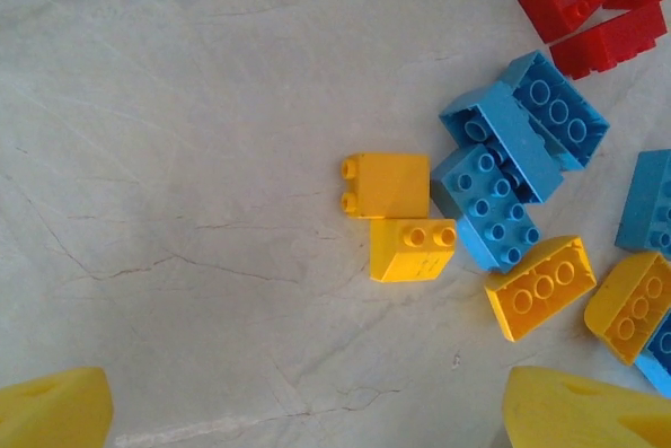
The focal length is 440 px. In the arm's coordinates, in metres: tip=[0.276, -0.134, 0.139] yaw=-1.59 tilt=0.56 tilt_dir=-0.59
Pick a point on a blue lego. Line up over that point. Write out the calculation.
Blue lego: pixel (644, 229)
Where the gripper would land: (222, 301)
Gap right in the image: about 0.250 m
Gap up in the image: about 0.031 m
Image right, in the arm's axes = (cos(yaw), sin(yaw)) = (cos(-1.59), sin(-1.59)) = (-0.019, -1.000)
Image up, in the arm's axes = (-sin(yaw), cos(yaw)) = (1.000, -0.019)
Move = gap right * image right + gap up * image up = 0.250 * (-0.019, -1.000) + 0.031 * (1.000, -0.019) = (0.026, -0.251) m
Target = tip + move = (0.276, -0.134) + (0.026, -0.251) = (0.302, -0.385) m
Length of the move = sqrt(0.026^2 + (-0.251)^2) = 0.252 m
Lined up already (within 0.02 m)? 0.252 >= 0.02, so no
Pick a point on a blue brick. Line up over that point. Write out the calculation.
Blue brick: pixel (471, 193)
Where the gripper would land: (222, 301)
Gap right in the image: about 0.123 m
Gap up in the image: about 0.050 m
Image right, in the arm's axes = (cos(yaw), sin(yaw)) = (cos(-1.59), sin(-1.59)) = (-0.019, -1.000)
Image up, in the arm's axes = (-sin(yaw), cos(yaw)) = (1.000, -0.019)
Move = gap right * image right + gap up * image up = 0.123 * (-0.019, -1.000) + 0.050 * (1.000, -0.019) = (0.048, -0.124) m
Target = tip + move = (0.276, -0.134) + (0.048, -0.124) = (0.324, -0.258) m
Length of the move = sqrt(0.048^2 + (-0.124)^2) = 0.133 m
Lined up already (within 0.02 m)? 0.133 >= 0.02, so no
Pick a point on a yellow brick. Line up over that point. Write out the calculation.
Yellow brick: pixel (389, 184)
Where the gripper would land: (222, 301)
Gap right in the image: about 0.078 m
Gap up in the image: about 0.055 m
Image right, in the arm's axes = (cos(yaw), sin(yaw)) = (cos(-1.59), sin(-1.59)) = (-0.019, -1.000)
Image up, in the arm's axes = (-sin(yaw), cos(yaw)) = (1.000, -0.019)
Move = gap right * image right + gap up * image up = 0.078 * (-0.019, -1.000) + 0.055 * (1.000, -0.019) = (0.054, -0.079) m
Target = tip + move = (0.276, -0.134) + (0.054, -0.079) = (0.330, -0.213) m
Length of the move = sqrt(0.054^2 + (-0.079)^2) = 0.096 m
Lined up already (within 0.02 m)? 0.096 >= 0.02, so no
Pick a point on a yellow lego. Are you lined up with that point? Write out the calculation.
Yellow lego: pixel (554, 274)
Where the gripper would land: (222, 301)
Gap right in the image: about 0.177 m
Gap up in the image: about 0.007 m
Image right, in the arm's axes = (cos(yaw), sin(yaw)) = (cos(-1.59), sin(-1.59)) = (-0.019, -1.000)
Image up, in the arm's axes = (-sin(yaw), cos(yaw)) = (1.000, -0.019)
Move = gap right * image right + gap up * image up = 0.177 * (-0.019, -1.000) + 0.007 * (1.000, -0.019) = (0.004, -0.177) m
Target = tip + move = (0.276, -0.134) + (0.004, -0.177) = (0.280, -0.311) m
Length of the move = sqrt(0.004^2 + (-0.177)^2) = 0.177 m
Lined up (within 0.02 m)? 0.177 >= 0.02, so no
